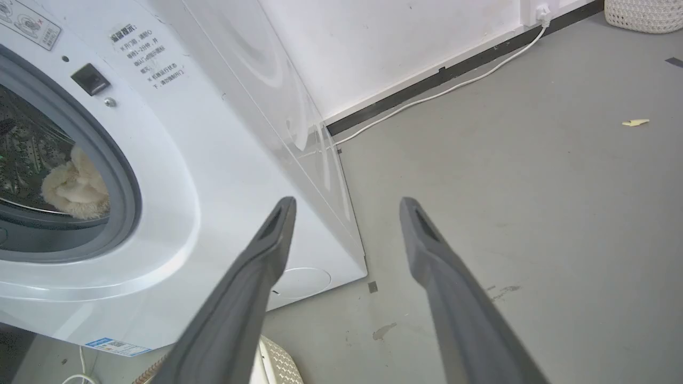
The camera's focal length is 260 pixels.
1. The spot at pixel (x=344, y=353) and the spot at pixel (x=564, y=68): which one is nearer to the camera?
The spot at pixel (x=344, y=353).
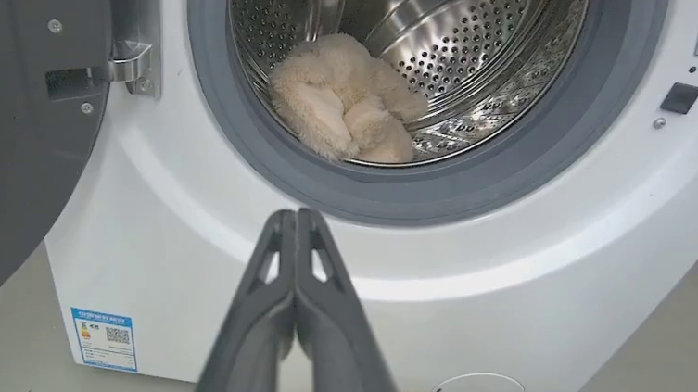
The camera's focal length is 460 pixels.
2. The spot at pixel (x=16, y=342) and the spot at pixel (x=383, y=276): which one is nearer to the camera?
The spot at pixel (x=383, y=276).
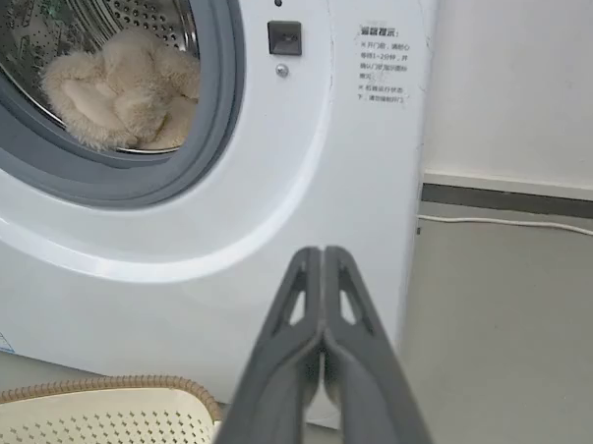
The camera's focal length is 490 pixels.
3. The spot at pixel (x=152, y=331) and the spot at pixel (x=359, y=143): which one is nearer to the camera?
The spot at pixel (x=359, y=143).
